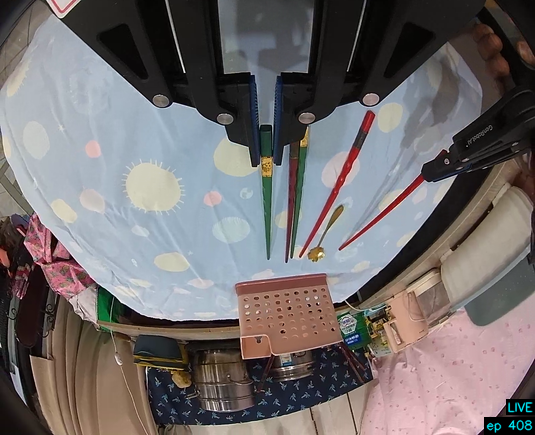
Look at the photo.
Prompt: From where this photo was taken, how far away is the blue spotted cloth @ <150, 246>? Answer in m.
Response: 0.244 m.

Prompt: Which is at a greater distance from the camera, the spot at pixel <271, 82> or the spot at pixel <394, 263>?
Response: The spot at pixel <394, 263>.

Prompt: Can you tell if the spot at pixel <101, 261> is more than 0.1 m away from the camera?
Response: Yes.

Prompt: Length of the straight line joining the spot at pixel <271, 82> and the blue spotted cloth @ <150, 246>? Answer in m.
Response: 0.242 m.

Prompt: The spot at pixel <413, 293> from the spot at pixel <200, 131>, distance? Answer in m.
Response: 0.926 m.

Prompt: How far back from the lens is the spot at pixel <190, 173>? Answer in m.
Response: 0.181 m.

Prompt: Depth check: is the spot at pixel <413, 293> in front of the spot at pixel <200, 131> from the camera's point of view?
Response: No.

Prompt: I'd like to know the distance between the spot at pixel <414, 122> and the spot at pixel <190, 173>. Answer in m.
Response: 0.240 m.

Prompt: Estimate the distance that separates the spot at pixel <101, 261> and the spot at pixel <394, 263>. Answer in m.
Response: 0.839 m.

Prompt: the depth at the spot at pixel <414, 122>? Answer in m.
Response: 0.169 m.

